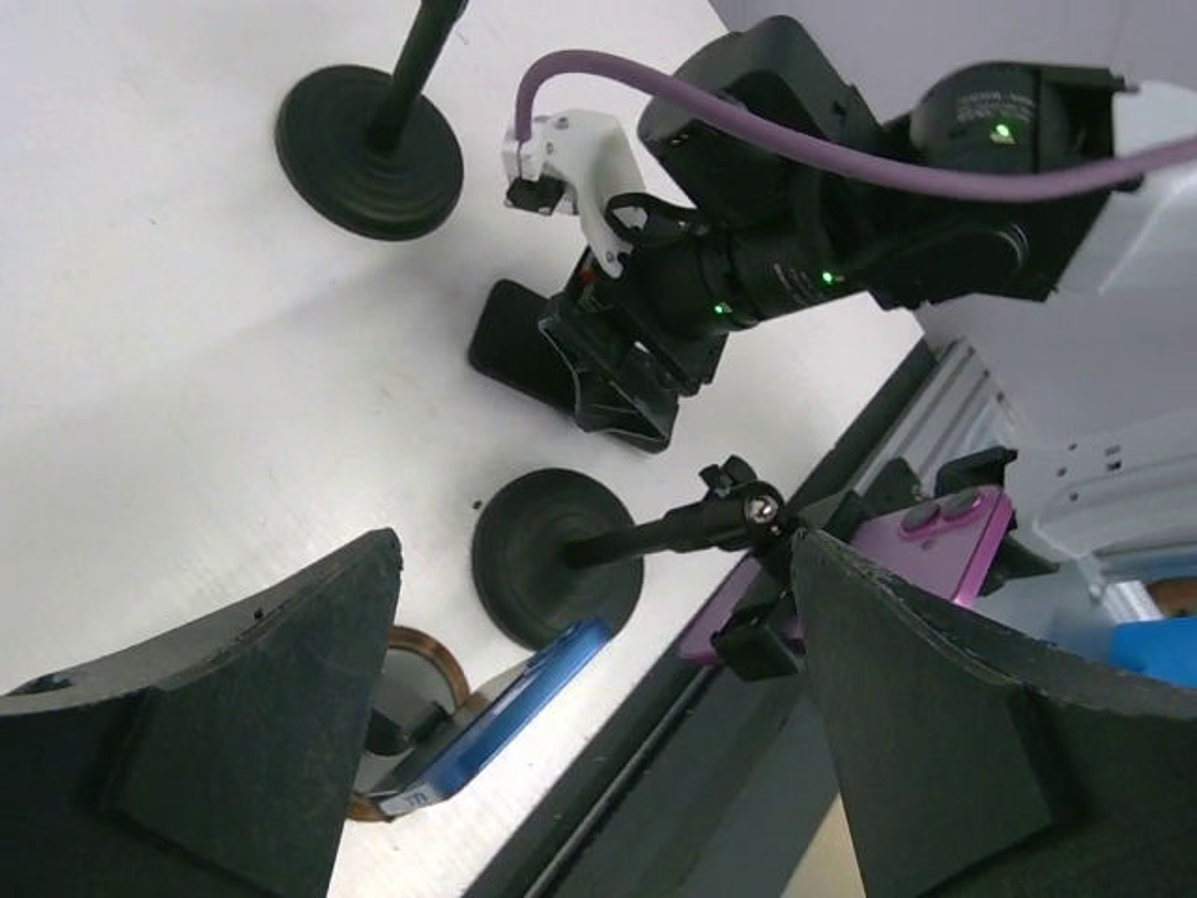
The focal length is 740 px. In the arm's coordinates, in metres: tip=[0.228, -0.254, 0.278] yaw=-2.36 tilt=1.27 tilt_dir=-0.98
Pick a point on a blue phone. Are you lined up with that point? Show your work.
Blue phone: at (500, 709)
Spot straight below the gripper: (313, 642)
Error right in the image ≈ 0.012 m
Error up in the image ≈ -0.032 m
Image right, in the arm's axes = (cos(yaw), sin(yaw)) = (cos(-2.36), sin(-2.36)) = (-0.710, -0.704)
Image up, in the arm's axes = (-sin(yaw), cos(yaw)) = (0.704, -0.710)
Move = error right × image right + error up × image up = 0.012 × (-0.710, -0.704) + (-0.032) × (0.704, -0.710) = (-0.031, 0.014) m
Goal = tip + move = (0.228, -0.254) + (-0.031, 0.014) = (0.197, -0.240) m
Length of the move = √((-0.031)² + 0.014²) = 0.034 m
Lined up (within 0.02 m)? 0.034 ≥ 0.02, so no
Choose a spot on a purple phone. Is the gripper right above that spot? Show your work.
Purple phone: at (941, 543)
Spot straight below the gripper: (313, 642)
Error right in the image ≈ 0.154 m
Error up in the image ≈ 0.023 m
Image right, in the arm's axes = (cos(yaw), sin(yaw)) = (cos(-2.36), sin(-2.36)) = (-0.710, -0.704)
Image up, in the arm's axes = (-sin(yaw), cos(yaw)) = (0.704, -0.710)
Move = error right × image right + error up × image up = 0.154 × (-0.710, -0.704) + 0.023 × (0.704, -0.710) = (-0.093, -0.125) m
Goal = tip + move = (0.228, -0.254) + (-0.093, -0.125) = (0.135, -0.379) m
Length of the move = √((-0.093)² + (-0.125)²) = 0.156 m
Lined up (within 0.02 m)? 0.156 ≥ 0.02, so no
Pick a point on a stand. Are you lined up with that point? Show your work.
Stand: at (367, 150)
Spot straight below the gripper: (313, 642)
Error right in the image ≈ -0.011 m, ignoring height (the point only appears right of the landing spot because of the viewpoint)
Error up in the image ≈ 0.281 m
Image right, in the arm's axes = (cos(yaw), sin(yaw)) = (cos(-2.36), sin(-2.36)) = (-0.710, -0.704)
Image up, in the arm's axes = (-sin(yaw), cos(yaw)) = (0.704, -0.710)
Move = error right × image right + error up × image up = -0.011 × (-0.710, -0.704) + 0.281 × (0.704, -0.710) = (0.206, -0.192) m
Goal = tip + move = (0.228, -0.254) + (0.206, -0.192) = (0.434, -0.446) m
Length of the move = √(0.206² + (-0.192)²) = 0.282 m
Lined up (within 0.02 m)? 0.282 ≥ 0.02, so no
